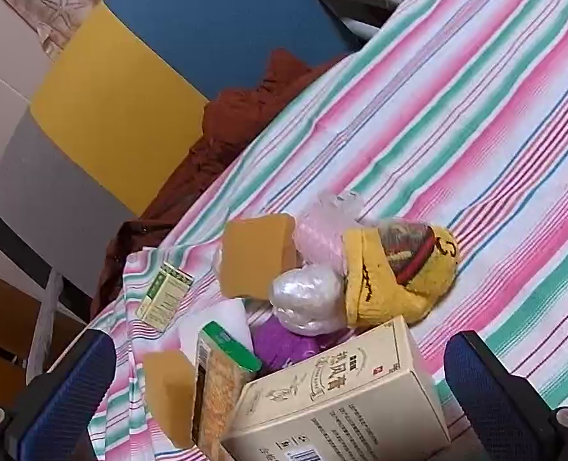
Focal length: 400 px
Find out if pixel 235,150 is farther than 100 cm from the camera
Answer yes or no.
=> no
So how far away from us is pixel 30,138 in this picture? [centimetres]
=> around 94.1 cm
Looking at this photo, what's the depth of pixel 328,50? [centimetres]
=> around 89.8 cm
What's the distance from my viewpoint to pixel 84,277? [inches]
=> around 45.6 in
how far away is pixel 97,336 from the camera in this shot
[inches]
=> around 3.9 in
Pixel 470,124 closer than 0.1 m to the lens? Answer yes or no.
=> no
